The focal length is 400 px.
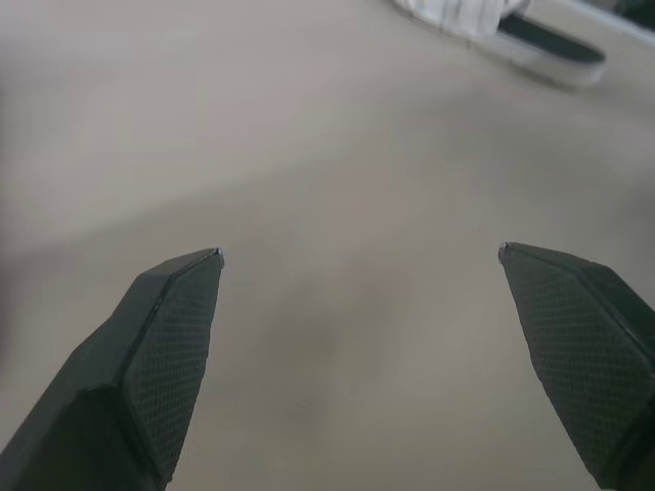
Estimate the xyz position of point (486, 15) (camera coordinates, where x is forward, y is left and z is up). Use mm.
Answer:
(409, -162, 232)

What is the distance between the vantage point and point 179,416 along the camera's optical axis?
0.073 metres

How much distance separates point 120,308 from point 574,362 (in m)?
0.082

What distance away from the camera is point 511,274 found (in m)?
0.100

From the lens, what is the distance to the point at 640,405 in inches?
2.37

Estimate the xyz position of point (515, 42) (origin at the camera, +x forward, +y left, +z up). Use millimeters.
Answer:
(397, -186, 199)

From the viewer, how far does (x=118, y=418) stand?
58 mm

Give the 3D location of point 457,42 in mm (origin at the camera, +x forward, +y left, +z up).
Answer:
(435, -141, 218)

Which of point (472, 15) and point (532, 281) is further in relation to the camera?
point (472, 15)

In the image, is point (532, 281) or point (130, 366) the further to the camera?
point (532, 281)

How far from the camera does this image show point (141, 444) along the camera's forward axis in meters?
0.061

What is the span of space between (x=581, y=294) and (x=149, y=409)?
0.248 feet

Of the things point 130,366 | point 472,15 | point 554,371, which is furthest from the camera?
point 472,15

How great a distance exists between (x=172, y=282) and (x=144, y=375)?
18mm

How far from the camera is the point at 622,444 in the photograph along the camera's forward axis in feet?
0.203

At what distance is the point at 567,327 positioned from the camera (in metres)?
0.075

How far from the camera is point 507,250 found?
0.338 ft

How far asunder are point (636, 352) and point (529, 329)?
0.103ft

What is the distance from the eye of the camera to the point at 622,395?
0.202ft

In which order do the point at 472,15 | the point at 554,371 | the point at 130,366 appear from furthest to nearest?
1. the point at 472,15
2. the point at 554,371
3. the point at 130,366
